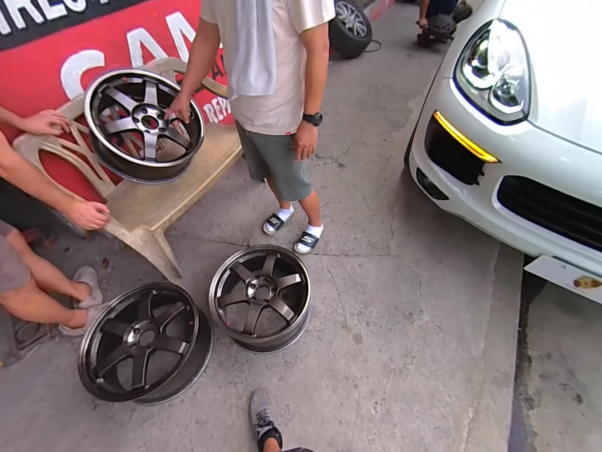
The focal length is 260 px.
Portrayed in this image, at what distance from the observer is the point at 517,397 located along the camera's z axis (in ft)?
4.12

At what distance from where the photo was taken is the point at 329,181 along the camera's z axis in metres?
2.07

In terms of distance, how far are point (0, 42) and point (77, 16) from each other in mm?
353

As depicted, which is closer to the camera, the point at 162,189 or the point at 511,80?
the point at 511,80

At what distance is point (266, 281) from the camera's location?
1.36 meters

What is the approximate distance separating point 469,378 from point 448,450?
13.13 inches

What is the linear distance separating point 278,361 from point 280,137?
1079mm

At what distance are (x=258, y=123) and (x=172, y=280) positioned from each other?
1.07m

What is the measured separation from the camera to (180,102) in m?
1.20

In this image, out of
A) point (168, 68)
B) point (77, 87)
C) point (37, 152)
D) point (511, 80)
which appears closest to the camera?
point (511, 80)

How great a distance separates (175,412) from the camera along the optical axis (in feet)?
3.91

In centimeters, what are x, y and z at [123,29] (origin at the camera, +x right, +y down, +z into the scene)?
(-97.5, -107.8, 142.9)

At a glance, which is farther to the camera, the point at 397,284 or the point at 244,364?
the point at 397,284

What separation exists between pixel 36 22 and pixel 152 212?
92.3cm

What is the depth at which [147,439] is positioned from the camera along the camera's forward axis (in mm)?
1144

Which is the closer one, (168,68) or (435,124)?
(435,124)

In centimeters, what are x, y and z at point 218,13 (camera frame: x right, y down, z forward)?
(-28.8, -73.7, 90.5)

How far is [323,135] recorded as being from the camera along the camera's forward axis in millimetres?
2339

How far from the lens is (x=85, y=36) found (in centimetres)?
130.3

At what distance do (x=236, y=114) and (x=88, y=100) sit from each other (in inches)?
25.64

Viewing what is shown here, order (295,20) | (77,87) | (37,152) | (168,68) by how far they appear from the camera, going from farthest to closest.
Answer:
1. (168,68)
2. (77,87)
3. (37,152)
4. (295,20)

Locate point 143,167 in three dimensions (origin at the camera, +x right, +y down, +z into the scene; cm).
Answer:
(-86.0, -31.9, 142.7)

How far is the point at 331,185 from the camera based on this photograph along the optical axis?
2.04m
